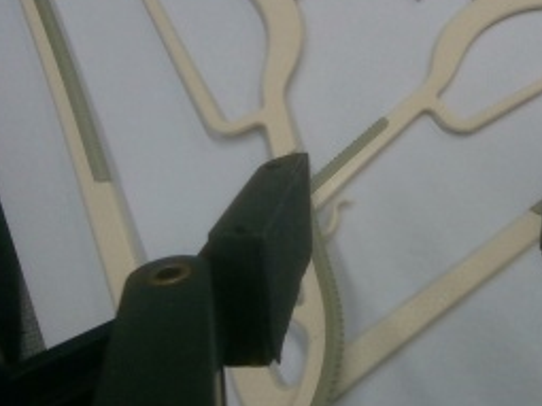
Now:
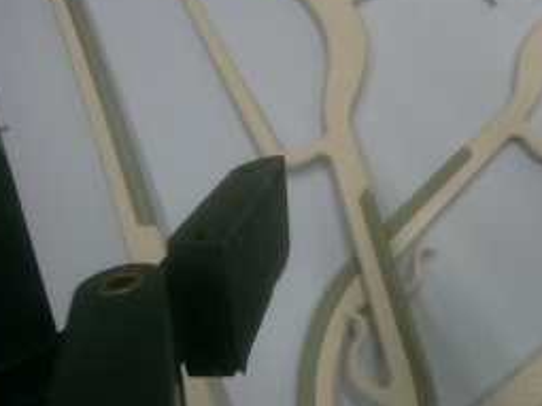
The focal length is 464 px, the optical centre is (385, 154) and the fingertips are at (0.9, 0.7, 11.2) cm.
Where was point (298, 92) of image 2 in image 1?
[240, 72]
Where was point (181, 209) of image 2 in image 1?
[133, 168]
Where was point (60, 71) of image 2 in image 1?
[26, 52]
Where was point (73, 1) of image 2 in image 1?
out of view
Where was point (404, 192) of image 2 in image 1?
[326, 152]
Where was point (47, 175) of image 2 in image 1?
[13, 141]
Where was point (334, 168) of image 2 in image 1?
[268, 134]
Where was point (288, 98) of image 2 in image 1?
[231, 77]
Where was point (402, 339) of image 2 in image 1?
[316, 271]
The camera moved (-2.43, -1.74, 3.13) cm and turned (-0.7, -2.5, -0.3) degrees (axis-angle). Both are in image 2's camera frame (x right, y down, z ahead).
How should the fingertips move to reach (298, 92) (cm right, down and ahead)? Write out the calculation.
Same point in image 1: (240, 72)
Lens distortion: small
Corrected for the turn = (240, 72) rotated by (0.7, 2.5, 0.3) degrees = (262, 67)
Shift in x = 262 - 298 = -36 px
Pixels from centre = 262 - 385 = -123 px
Depth = (focal length * move right - pixels from centre * move ahead) / shift = (464 * (-2.43) - (-123) * 3.13) / (-36) = (-1127.52 - (-384.99)) / (-36) = -742.53 / (-36) = 20.6 cm
Right of the camera = (x - centre x) * depth / focal length = (298 - 385) * 20.6 / 464 = -3.9 cm
Down from the camera = (y - centre y) * depth / focal length = (92 - 154) * 20.6 / 464 = -2.8 cm
Offset = (right, down, depth) - fingertips = (-3.9, -2.8, 20.6) - (0.9, 0.7, 11.2) = (-4.8, -3.5, 9.4) cm
If I closed now, would that point be between the fingertips? no
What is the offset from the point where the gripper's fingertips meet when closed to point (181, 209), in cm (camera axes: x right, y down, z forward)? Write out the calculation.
Same point in image 1: (133, 168)
Lens distortion: small
Corrected for the turn = (133, 168) rotated by (0.7, 2.5, 0.3) degrees = (159, 161)
Shift in y = 161 - 209 = -48 px
Pixels from centre = 161 - 154 = 7 px
Depth = (focal length * move down - pixels from centre * move ahead) / shift = (464 * (-1.74) - 7 * 3.13) / (-48) = (-807.36 - 21.91) / (-48) = -829.27 / (-48) = 17.3 cm
Right of the camera = (x - centre x) * depth / focal length = (181 - 385) * 17.3 / 464 = -7.6 cm
Down from the camera = (y - centre y) * depth / focal length = (209 - 154) * 17.3 / 464 = 2.1 cm
Offset = (right, down, depth) - fingertips = (-7.6, 2.1, 17.3) - (0.9, 0.7, 11.2) = (-8.5, 1.4, 6.1) cm
If I closed now, would that point be between the fingertips? no
